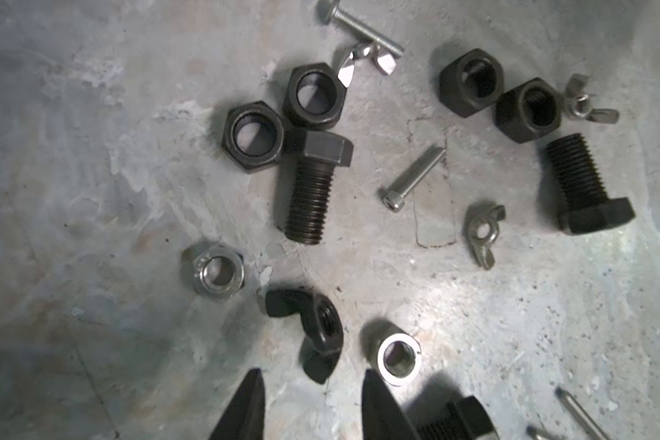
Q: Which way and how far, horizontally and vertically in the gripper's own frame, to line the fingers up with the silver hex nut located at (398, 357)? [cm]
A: In gripper coordinates, pointing the fingers straight at the silver hex nut located at (398, 357) calls for a shift of 3.6 centimetres right and 4.2 centimetres down.
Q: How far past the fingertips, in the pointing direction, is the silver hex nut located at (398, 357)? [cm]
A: 3.9 centimetres ahead.
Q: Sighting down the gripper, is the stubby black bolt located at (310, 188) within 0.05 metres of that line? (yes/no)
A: yes
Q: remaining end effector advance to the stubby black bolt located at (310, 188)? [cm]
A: The stubby black bolt located at (310, 188) is 5.3 centimetres ahead.
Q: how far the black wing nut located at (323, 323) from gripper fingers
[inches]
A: Something like 1.5 inches.
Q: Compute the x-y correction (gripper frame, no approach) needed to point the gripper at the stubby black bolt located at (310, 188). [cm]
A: Aligning the claw with the stubby black bolt located at (310, 188) in the gripper frame takes 0.2 centimetres left and 2.6 centimetres up.
